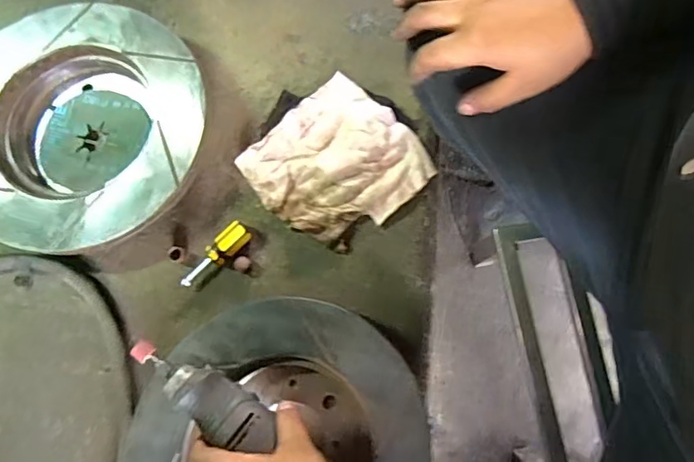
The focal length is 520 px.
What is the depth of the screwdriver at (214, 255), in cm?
51.7
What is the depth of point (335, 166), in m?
0.534
